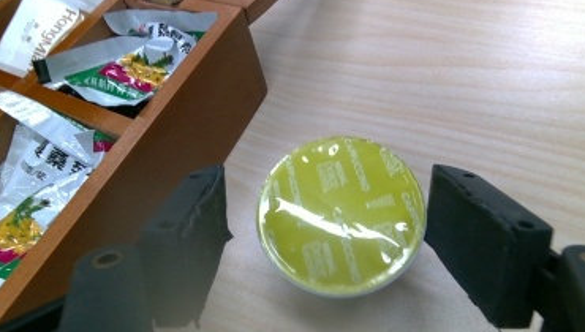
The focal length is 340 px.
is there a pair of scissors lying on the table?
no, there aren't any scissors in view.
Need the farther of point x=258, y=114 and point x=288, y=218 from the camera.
Probably point x=258, y=114.
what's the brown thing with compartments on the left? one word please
box
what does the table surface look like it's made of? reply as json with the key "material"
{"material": "wood"}
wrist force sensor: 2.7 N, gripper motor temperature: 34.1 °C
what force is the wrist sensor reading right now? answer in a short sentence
the wrist force sensor reads 2.7 N.
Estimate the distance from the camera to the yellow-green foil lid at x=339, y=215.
Around 89mm.
